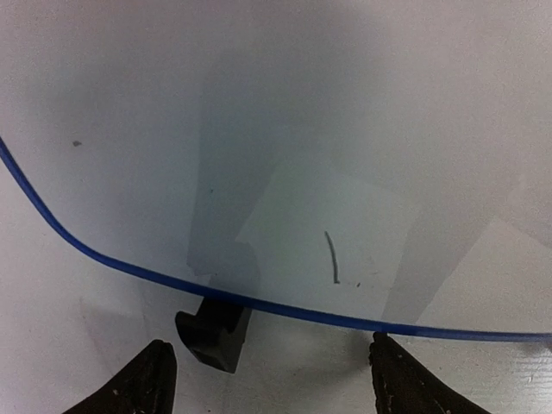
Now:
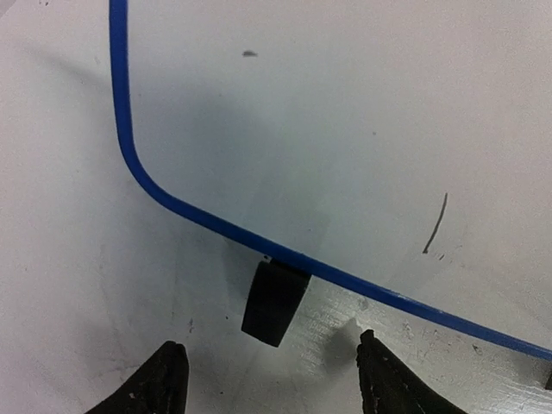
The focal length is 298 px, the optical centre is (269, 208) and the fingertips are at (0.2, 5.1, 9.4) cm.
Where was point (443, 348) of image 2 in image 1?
[430, 350]
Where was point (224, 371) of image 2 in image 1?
[205, 394]
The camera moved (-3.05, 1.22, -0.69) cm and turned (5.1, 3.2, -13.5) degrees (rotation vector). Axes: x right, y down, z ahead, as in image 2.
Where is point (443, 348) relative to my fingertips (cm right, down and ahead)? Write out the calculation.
Match in image 1: (430, 350)
Lens distortion: too large to triangulate
Depth ≈ 9.7 cm
Right of the camera ≈ 7.1 cm
Down from the camera ≈ 5.7 cm
Offset = (right, down, depth) − fingertips = (7.1, 5.7, 9.7) − (0.2, 5.1, 9.4) = (6.9, 0.6, 0.3) cm
Between the fingers? no
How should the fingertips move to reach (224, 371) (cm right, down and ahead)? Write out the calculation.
Match in image 1: (205, 394)
Lens distortion: too large to triangulate
Depth ≈ 9.8 cm
Right of the camera ≈ -1.7 cm
Down from the camera ≈ 6.0 cm
Offset = (right, down, depth) − fingertips = (-1.7, 6.0, 9.8) − (0.2, 5.1, 9.4) = (-1.9, 0.9, 0.4) cm
Between the fingers? yes
